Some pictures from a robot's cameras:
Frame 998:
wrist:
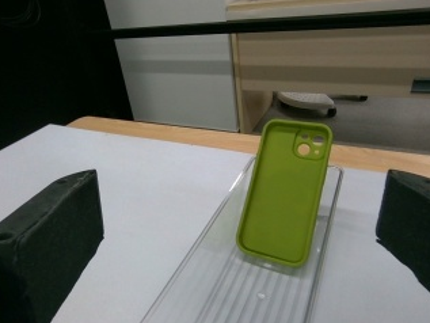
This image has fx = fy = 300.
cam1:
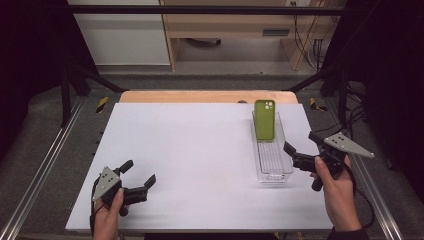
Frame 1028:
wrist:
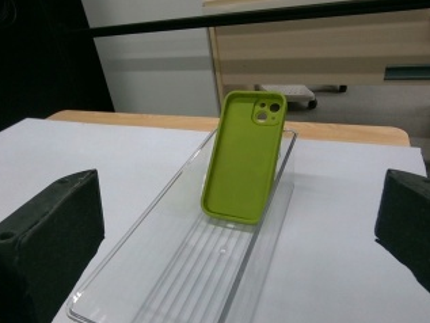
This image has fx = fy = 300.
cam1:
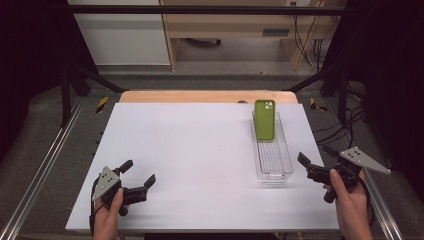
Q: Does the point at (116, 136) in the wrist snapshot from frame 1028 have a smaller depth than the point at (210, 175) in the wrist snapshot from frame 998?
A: No.
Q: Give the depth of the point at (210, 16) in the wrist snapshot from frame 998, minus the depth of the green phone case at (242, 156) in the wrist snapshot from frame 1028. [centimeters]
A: 105 centimetres.
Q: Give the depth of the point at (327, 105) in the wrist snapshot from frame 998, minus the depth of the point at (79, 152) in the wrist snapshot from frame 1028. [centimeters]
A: 132 centimetres.
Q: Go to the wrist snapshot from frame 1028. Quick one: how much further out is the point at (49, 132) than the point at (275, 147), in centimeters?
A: 30 centimetres.
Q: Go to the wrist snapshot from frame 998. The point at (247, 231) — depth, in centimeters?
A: 32 centimetres.
